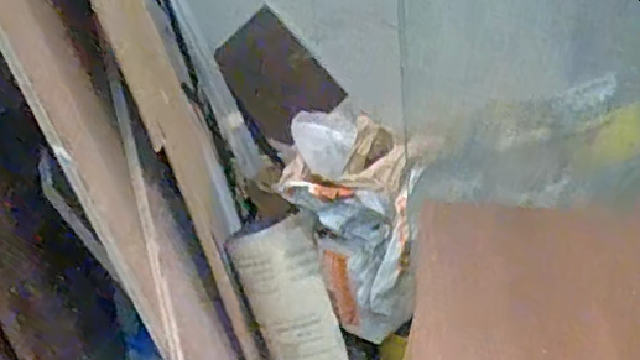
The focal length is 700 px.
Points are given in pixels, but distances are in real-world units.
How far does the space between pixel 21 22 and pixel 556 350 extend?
756mm

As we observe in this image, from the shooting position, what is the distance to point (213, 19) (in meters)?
1.608

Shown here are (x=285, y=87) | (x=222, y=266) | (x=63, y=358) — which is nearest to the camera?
(x=63, y=358)

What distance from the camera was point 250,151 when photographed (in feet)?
5.320

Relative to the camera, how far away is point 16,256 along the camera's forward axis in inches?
37.84

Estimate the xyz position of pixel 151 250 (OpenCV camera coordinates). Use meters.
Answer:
(-0.253, 0.106, 1.054)

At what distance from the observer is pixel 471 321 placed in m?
0.573

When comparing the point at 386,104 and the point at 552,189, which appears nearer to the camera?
the point at 552,189

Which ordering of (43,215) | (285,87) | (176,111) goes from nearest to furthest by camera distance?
(43,215)
(176,111)
(285,87)

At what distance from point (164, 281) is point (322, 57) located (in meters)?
0.847

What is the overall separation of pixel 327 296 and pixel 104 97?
1.633 feet

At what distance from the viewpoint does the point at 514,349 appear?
1.781 ft

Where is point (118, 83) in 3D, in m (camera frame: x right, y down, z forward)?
(-0.320, -0.153, 1.110)

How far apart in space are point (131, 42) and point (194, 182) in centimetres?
30.8

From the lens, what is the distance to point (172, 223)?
112.9 centimetres

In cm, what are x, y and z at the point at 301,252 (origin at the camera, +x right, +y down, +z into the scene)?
(-3.3, 12.9, 124.1)

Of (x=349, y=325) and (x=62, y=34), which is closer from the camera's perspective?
(x=62, y=34)

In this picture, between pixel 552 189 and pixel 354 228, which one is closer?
pixel 354 228

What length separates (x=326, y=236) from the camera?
117.5 cm

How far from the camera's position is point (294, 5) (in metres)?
1.696

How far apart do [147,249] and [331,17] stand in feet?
2.921

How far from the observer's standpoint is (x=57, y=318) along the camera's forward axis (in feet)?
3.495

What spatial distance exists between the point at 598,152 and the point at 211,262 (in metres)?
0.781
